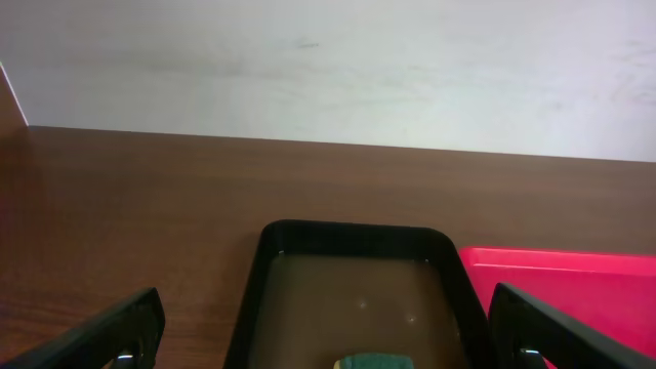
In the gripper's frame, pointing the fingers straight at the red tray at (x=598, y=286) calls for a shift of 0.282 metres right and 0.174 metres down.
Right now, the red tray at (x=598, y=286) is 0.384 metres from the gripper tips.
